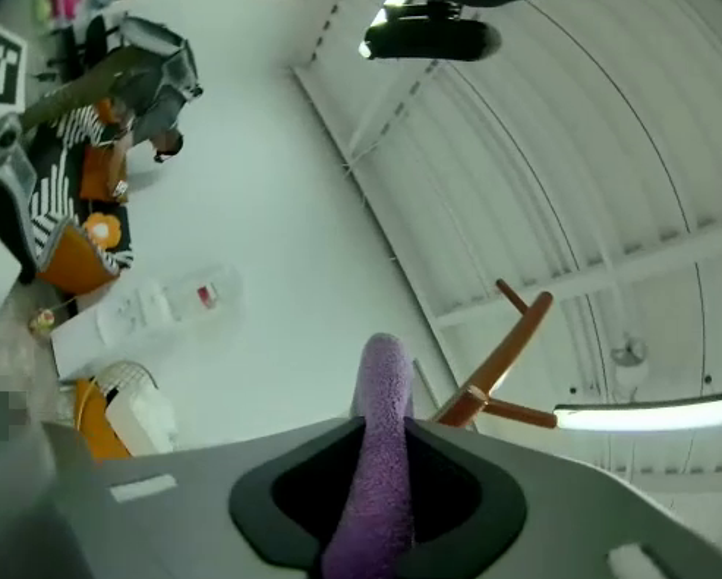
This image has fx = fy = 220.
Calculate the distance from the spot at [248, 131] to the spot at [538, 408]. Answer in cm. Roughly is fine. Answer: roughly 392cm
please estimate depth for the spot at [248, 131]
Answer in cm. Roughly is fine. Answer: Somewhere near 197cm.
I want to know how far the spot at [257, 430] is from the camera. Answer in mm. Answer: Maybe 1287mm.
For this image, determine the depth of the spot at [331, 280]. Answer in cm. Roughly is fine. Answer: About 189cm from the camera.
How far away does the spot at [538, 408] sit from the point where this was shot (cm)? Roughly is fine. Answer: Looks like 147cm.
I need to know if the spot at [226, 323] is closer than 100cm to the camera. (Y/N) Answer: N
